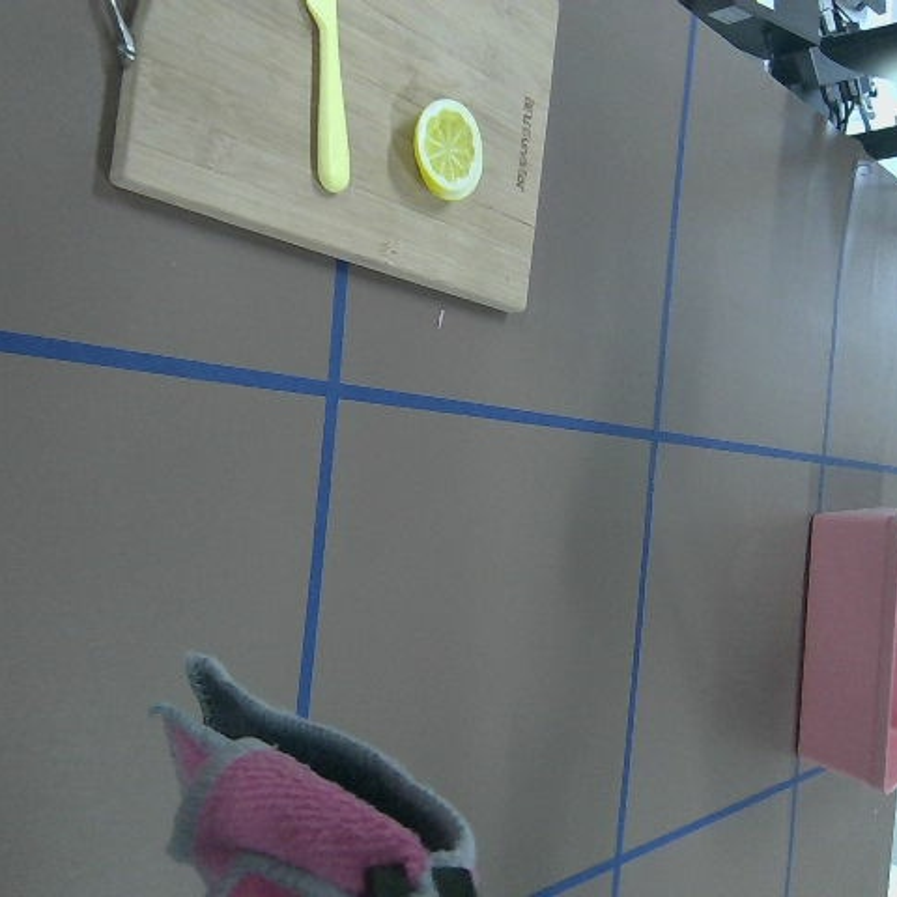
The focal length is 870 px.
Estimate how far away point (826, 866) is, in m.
1.140
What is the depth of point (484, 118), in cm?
60.7
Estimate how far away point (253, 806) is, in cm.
20.3
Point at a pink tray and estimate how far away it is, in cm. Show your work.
Pixel: (881, 570)
Opposite edges: (870, 783), (887, 508)
Apparent span = sqrt((887 - 870)**2 + (783 - 508)**2) = 276 px
Real span ~ 31.4 cm
Depth = focal length * real span / apparent span = 870 * 31.4 / 276 = 99.0 cm
